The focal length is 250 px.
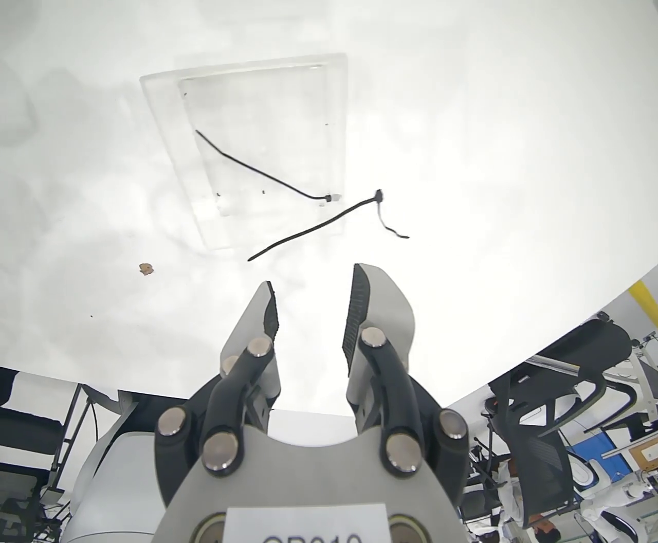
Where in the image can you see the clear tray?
[169,128]

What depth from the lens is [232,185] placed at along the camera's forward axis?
0.181 m

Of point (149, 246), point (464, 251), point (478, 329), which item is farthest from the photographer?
point (478, 329)

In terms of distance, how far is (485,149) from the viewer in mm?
181

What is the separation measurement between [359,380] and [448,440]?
0.094 feet

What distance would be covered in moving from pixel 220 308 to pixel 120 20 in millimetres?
225

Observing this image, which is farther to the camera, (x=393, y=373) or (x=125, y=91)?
(x=125, y=91)

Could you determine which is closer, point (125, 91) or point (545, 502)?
point (125, 91)

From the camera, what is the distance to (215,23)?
0.122 m

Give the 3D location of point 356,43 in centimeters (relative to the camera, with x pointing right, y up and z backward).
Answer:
(2.1, 13.0, -13.4)

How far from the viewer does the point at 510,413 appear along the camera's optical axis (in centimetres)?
87.6

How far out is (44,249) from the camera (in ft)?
0.635

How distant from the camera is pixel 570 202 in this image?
0.718ft

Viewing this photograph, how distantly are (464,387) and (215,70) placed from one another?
22.14 inches

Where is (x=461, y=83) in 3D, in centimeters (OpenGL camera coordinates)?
(9.1, 12.1, -15.1)

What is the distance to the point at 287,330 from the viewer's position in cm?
29.5

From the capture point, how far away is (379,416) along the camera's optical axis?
0.221 feet

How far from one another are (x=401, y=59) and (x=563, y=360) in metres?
1.021
